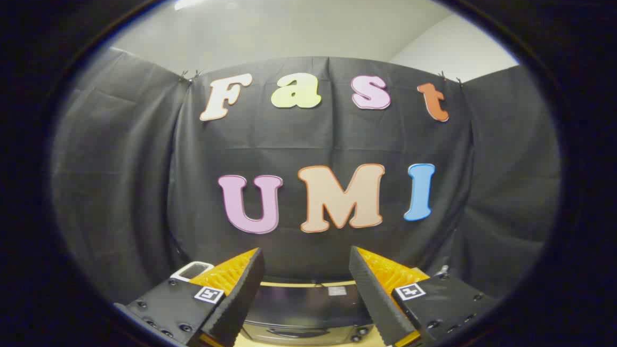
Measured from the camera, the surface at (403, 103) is 71.7 centimeters away.
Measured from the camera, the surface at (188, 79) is 77.6 centimeters away.
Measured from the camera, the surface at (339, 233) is 70.4 centimeters away.
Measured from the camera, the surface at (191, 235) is 72.9 centimeters away.
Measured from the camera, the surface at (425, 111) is 71.1 centimeters away.
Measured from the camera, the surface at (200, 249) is 72.3 centimeters away.
